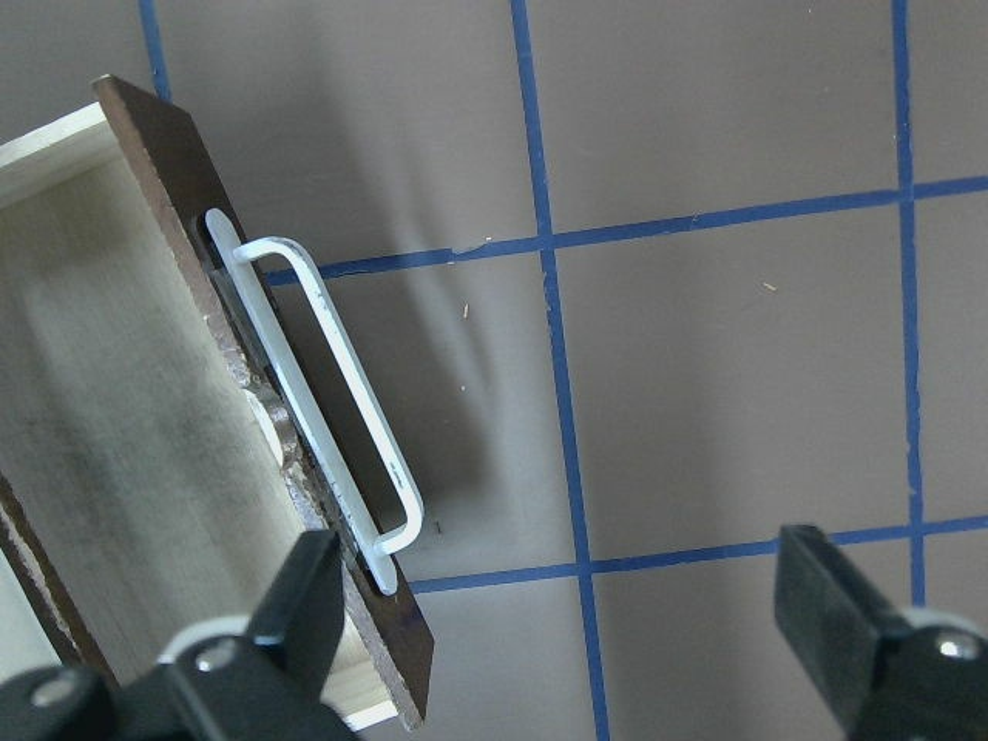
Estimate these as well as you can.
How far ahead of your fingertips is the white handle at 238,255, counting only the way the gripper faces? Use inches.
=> Approx. 7 in.
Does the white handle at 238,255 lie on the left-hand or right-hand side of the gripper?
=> From what I can see, left.
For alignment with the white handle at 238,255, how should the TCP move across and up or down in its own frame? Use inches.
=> The gripper should go 5 in left and 2 in up.
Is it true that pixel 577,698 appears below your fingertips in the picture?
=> Yes.
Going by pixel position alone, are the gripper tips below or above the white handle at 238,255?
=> In the picture, the gripper tips are below the white handle at 238,255.
